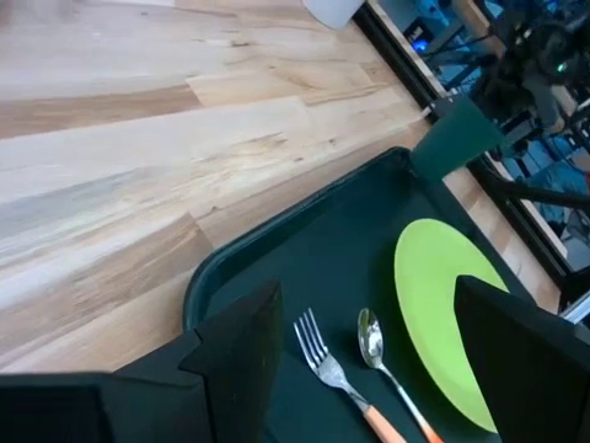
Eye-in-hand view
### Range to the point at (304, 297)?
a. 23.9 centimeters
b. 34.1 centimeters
b. 34.1 centimeters

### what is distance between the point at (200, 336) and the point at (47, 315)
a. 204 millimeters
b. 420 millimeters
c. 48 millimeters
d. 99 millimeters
a. 204 millimeters

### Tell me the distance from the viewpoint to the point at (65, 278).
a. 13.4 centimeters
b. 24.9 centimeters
b. 24.9 centimeters

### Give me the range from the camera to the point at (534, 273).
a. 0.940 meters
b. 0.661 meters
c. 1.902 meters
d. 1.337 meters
b. 0.661 meters

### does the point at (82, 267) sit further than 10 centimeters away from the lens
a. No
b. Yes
b. Yes

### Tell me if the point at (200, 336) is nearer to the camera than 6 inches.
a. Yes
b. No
a. Yes

